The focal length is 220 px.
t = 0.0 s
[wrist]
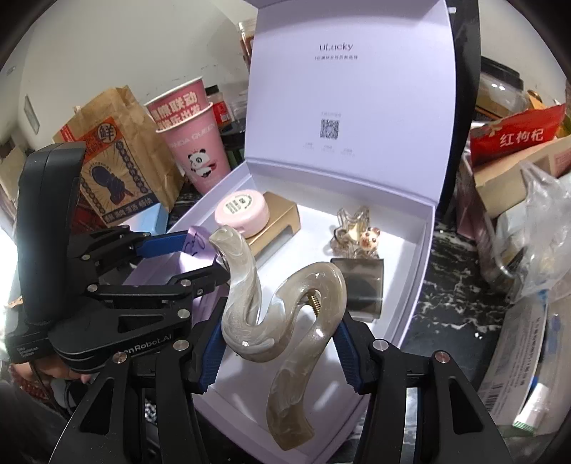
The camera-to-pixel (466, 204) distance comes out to 16.8cm.
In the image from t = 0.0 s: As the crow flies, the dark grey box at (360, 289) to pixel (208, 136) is 25.6cm.
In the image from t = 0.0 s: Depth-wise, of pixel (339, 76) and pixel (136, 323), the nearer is pixel (136, 323).
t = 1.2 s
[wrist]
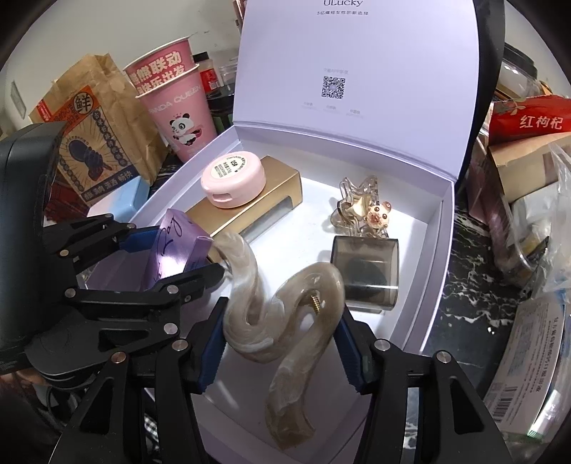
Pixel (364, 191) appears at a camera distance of 16.2cm.
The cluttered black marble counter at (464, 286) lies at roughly 13.5cm from the camera.
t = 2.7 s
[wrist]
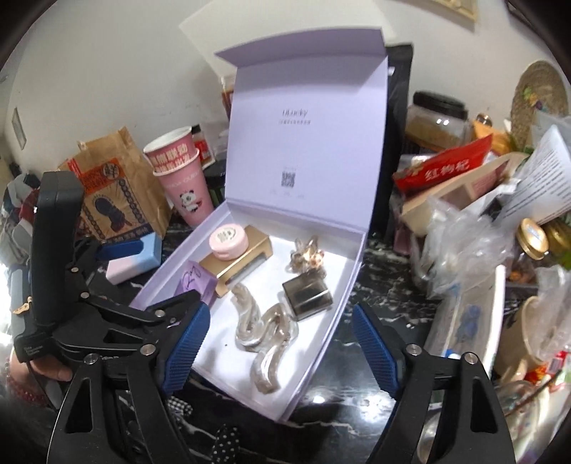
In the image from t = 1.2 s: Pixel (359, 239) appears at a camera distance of 13.6cm.
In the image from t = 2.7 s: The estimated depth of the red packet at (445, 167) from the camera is 20.2cm.
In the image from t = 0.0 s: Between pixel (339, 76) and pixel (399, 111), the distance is 6.5cm.
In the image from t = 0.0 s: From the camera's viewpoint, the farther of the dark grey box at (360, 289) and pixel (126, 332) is the dark grey box at (360, 289).
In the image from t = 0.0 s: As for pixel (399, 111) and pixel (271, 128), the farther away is pixel (271, 128).
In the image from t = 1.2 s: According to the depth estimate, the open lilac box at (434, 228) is 14.1cm from the camera.
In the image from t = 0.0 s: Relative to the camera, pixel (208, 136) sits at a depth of 25.5cm.
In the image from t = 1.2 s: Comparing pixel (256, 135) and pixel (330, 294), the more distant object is pixel (256, 135).
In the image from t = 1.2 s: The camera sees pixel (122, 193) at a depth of 23.8cm.
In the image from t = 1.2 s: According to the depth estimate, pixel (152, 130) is 27.6cm from the camera.
